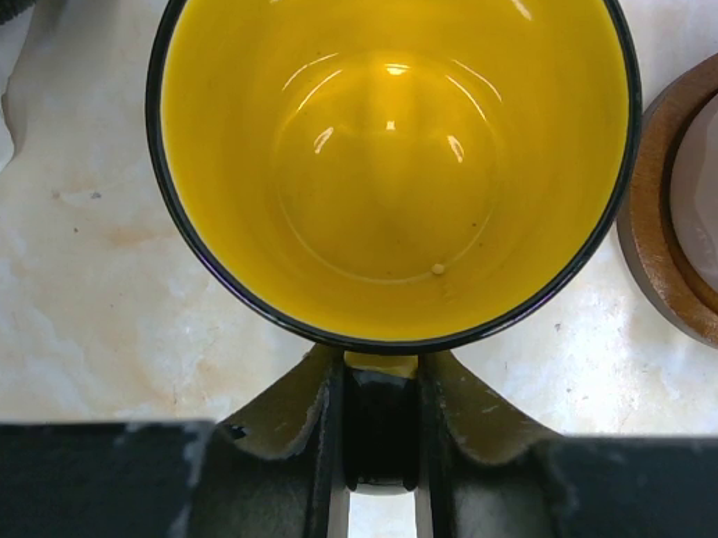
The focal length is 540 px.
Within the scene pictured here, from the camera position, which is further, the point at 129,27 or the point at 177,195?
the point at 129,27

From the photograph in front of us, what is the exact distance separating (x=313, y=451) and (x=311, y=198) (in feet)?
0.325

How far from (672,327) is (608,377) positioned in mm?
29

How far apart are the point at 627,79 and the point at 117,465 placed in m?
0.099

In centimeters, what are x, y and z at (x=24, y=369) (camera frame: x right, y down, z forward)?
(-11.9, 3.6, 19.7)

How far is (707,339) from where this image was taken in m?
0.174

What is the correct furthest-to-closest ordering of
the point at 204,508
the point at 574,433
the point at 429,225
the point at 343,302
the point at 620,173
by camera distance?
the point at 574,433 > the point at 429,225 > the point at 343,302 > the point at 620,173 > the point at 204,508

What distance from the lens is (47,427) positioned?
3.5 centimetres

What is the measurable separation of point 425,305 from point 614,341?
9.8 cm

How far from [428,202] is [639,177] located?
0.249ft

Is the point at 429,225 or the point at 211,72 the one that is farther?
the point at 429,225

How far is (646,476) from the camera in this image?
31 mm

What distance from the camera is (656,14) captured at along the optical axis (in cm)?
18.3

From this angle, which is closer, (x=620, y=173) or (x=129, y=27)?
(x=620, y=173)

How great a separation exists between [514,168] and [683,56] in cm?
10.0

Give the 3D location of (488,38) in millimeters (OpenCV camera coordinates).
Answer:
(31, -55, 127)

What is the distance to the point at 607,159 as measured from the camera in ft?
0.320

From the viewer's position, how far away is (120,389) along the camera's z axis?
0.640 feet

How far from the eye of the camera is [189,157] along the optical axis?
0.104 metres

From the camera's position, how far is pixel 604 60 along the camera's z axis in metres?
0.099

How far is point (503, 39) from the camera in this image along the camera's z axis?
0.124 meters

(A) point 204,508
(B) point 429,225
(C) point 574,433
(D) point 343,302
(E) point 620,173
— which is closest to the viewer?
(A) point 204,508

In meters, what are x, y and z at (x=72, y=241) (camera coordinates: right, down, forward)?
(-0.101, -0.010, 0.195)
